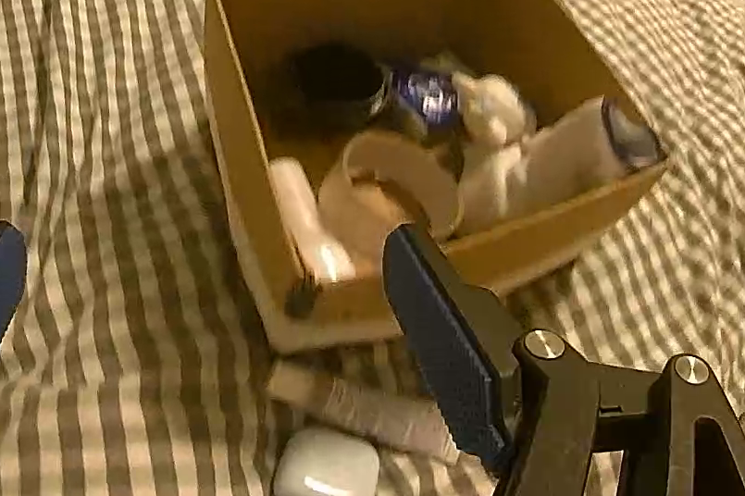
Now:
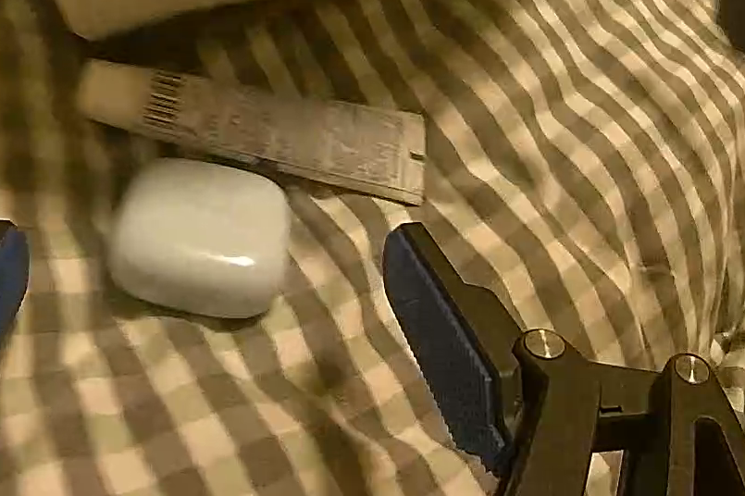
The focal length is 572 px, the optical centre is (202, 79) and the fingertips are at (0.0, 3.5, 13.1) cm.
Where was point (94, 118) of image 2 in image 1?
[275, 398]
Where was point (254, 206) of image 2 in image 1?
[362, 466]
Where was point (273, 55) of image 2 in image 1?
[385, 359]
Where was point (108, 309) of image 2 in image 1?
out of view
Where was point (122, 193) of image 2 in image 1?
[284, 448]
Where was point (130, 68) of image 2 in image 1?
[300, 368]
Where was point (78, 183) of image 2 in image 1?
[261, 438]
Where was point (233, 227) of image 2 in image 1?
[350, 477]
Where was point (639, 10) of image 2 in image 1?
[641, 332]
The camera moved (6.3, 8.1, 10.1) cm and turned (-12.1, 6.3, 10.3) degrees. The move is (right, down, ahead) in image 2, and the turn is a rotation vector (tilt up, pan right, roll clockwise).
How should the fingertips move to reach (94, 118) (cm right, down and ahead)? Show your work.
Same point in image 1: (275, 398)
Lens distortion: too large to triangulate
Depth by eye ~ 17.7 cm
Right of the camera = (x - centre x) * depth / focal length = (94 - 202) * 17.7 / 572 = -3.3 cm
Down from the camera = (y - centre y) * depth / focal length = (118 - 79) * 17.7 / 572 = 1.2 cm
Offset = (right, down, depth) - fingertips = (-3.3, 1.2, 17.7) - (0.0, 3.5, 13.1) = (-3.3, -2.3, 4.6) cm
Would the fingertips close on that exact spot? no
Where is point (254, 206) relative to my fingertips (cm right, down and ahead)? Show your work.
Same point in image 1: (362, 466)
Lens distortion: too large to triangulate
Depth by eye ~ 15.4 cm
Right of the camera = (x - centre x) * depth / focal length = (254 - 202) * 15.4 / 572 = 1.4 cm
Down from the camera = (y - centre y) * depth / focal length = (206 - 79) * 15.4 / 572 = 3.4 cm
Offset = (right, down, depth) - fingertips = (1.4, 3.4, 15.4) - (0.0, 3.5, 13.1) = (1.4, -0.1, 2.3) cm
Would the fingertips close on that exact spot? no
